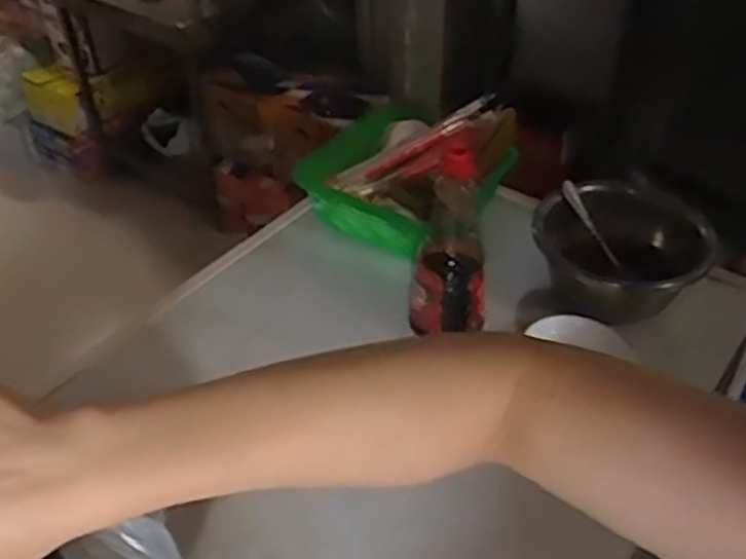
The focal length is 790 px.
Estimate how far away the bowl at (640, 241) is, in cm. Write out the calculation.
Edges: (534, 241), (718, 241)
Real size ≈ 19.5 cm
Size in the image = 718 - 534 = 184 px
Distance from the camera = focal length × real size / size in the image = 790 × 19.5 / 184 = 83.7 cm
